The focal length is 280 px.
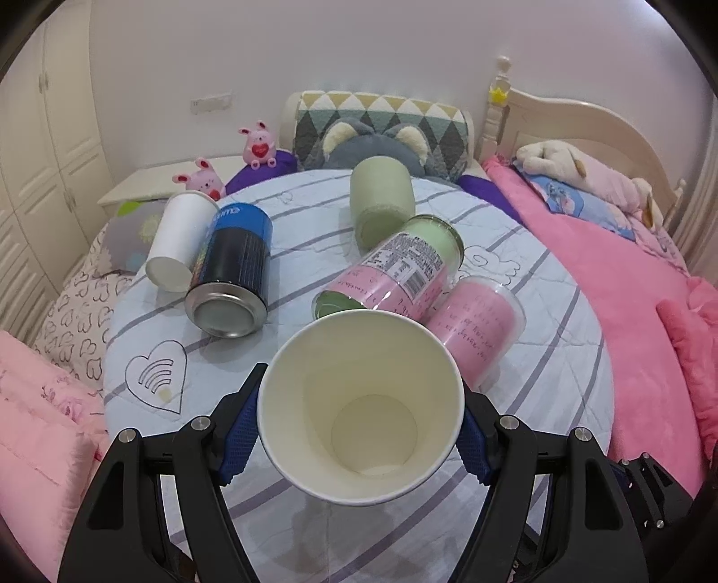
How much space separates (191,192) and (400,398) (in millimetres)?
270

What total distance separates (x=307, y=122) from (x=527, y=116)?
0.939 metres

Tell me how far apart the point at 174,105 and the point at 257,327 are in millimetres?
1490

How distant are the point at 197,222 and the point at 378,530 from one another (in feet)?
0.941

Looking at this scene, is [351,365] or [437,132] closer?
[351,365]

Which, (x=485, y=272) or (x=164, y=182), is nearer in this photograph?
(x=485, y=272)

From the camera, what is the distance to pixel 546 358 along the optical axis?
20.3cm

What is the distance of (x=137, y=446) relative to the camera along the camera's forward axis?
0.183ft

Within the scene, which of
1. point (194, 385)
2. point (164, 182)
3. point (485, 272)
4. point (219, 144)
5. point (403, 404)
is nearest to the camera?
point (403, 404)

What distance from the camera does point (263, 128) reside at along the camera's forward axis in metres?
0.749

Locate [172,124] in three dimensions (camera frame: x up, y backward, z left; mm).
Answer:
(896, -1016, 951)

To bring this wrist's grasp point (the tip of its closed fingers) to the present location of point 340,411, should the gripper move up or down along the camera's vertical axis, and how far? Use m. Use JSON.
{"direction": "down", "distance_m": 0.023}

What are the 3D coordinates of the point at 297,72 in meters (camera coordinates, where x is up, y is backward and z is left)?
(0.935, -0.872, 0.233)

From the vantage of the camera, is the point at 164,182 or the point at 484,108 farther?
the point at 164,182

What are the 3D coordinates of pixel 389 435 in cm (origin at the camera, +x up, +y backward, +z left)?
(-7.0, -12.3, -1.8)

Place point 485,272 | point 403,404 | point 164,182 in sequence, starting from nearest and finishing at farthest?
point 403,404 → point 485,272 → point 164,182

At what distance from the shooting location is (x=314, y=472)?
0.286 ft

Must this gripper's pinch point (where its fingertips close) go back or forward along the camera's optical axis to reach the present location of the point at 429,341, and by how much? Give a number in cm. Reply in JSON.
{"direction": "back", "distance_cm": 3.0}

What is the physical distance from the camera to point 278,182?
397mm

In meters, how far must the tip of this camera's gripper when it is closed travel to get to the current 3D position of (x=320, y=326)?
0.036

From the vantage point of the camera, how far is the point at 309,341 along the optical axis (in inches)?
4.16

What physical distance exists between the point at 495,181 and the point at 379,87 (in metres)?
0.607

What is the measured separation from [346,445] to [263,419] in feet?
0.187

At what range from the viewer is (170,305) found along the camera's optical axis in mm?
221

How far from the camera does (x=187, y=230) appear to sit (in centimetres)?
22.0

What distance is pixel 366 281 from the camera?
0.170 meters

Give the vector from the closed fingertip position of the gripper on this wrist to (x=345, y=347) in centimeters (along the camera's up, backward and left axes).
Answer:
(1.3, 1.7, 0.3)
